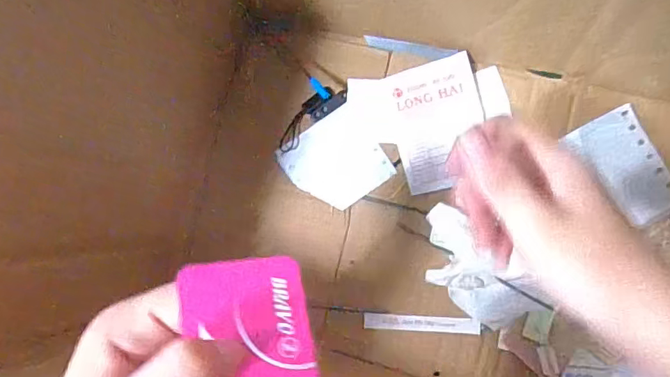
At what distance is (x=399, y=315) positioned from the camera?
0.405 metres

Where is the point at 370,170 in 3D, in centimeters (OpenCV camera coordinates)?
(2.9, -1.5, 41.5)

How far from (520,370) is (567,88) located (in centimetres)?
21.9

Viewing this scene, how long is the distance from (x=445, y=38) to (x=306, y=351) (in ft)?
0.977

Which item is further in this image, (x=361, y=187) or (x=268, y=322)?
(x=361, y=187)

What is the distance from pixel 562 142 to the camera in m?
0.391

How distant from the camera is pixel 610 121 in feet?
1.258

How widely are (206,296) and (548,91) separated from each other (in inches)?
12.70

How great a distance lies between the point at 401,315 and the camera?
40.5 centimetres

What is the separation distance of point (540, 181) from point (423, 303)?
212 mm

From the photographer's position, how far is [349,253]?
1.360 feet

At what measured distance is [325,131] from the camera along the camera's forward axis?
0.418 m

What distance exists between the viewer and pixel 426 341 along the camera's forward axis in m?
0.406

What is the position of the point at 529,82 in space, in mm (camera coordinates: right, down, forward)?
(151, -82, 398)

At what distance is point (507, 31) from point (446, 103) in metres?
0.068

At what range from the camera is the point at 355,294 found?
411mm

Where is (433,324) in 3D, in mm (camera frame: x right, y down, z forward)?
(78, 107, 402)

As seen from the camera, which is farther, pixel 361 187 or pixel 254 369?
pixel 361 187

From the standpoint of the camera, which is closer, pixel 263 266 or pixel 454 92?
pixel 263 266

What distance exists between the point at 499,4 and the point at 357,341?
0.277 meters

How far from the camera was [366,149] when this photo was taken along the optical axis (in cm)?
41.6
